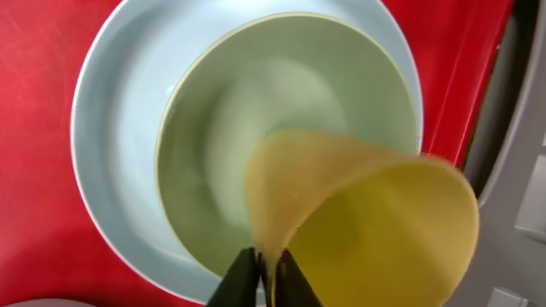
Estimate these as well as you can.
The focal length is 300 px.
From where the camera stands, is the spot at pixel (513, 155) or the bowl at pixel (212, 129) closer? the bowl at pixel (212, 129)
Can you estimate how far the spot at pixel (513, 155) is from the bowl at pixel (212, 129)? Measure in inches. 7.2 in
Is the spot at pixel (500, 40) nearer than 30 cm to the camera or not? yes
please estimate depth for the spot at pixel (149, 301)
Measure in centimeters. 16.8 cm
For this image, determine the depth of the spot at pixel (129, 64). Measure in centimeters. 14.3 cm
